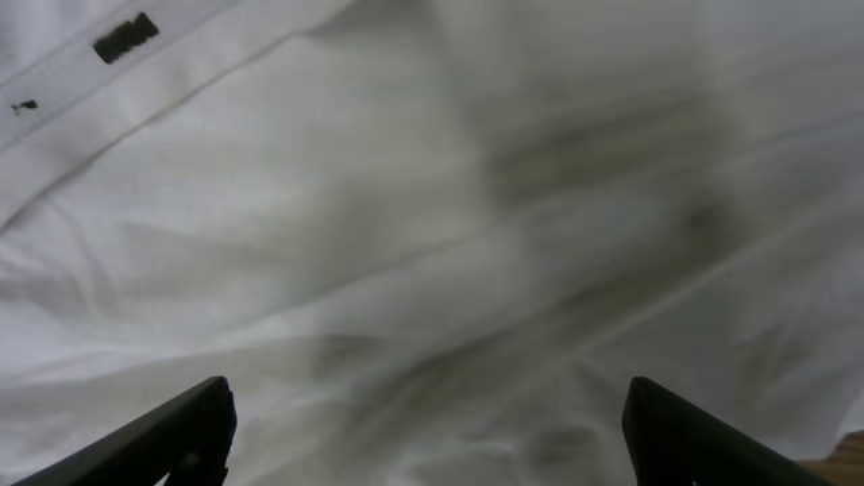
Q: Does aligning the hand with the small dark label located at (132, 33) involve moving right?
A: No.
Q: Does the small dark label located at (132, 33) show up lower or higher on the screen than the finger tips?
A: Higher.
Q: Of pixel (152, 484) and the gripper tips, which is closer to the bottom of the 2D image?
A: Pixel (152, 484).
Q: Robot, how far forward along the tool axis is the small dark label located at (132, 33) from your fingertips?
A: 4.0 centimeters.
